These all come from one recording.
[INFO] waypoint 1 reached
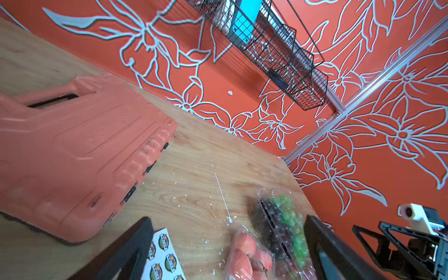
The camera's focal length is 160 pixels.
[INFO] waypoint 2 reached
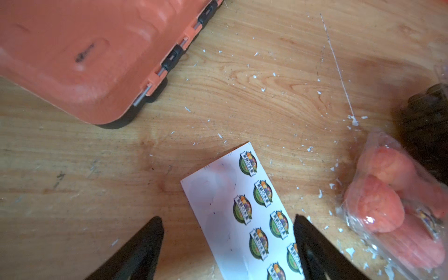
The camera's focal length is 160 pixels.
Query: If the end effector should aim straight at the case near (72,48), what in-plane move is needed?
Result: 8.5 cm left / 8.9 cm up
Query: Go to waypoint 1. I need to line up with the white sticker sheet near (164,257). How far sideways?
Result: 9.2 cm left
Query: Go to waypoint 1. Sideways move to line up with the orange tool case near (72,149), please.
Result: 19.4 cm left
